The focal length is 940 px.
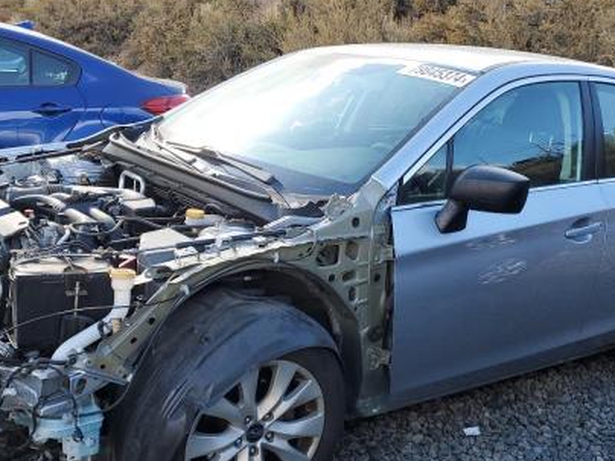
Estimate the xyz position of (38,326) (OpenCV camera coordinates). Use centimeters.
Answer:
(-94, 33, 325)

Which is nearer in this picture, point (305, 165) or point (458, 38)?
point (305, 165)

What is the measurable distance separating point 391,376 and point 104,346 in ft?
4.18

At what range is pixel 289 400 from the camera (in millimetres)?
3502

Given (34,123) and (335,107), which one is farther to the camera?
(34,123)

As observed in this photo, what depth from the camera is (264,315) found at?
3.43 m

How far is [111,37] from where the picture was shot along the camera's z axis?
20.4 metres

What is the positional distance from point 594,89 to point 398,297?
1702 mm

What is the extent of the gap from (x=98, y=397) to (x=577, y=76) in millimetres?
2807

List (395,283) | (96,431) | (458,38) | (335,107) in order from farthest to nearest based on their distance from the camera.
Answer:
(458,38)
(335,107)
(395,283)
(96,431)

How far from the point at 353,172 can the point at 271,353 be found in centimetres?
96

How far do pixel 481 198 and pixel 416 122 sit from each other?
1.94 feet

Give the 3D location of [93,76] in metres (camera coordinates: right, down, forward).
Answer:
(-1.63, -1.17, 7.18)

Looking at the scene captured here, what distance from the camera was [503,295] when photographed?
4.10 meters

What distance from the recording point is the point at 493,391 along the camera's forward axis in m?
4.83

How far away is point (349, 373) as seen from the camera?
3779 mm

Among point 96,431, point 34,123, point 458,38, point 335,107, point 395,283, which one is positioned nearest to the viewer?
point 96,431

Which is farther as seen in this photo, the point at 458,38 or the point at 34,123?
the point at 458,38

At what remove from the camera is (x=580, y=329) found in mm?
4557

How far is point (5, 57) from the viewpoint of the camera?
6.90 m

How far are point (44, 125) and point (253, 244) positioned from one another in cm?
389

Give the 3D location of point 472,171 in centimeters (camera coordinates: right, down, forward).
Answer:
(65, -23, 373)

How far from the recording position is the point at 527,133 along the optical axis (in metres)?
4.36
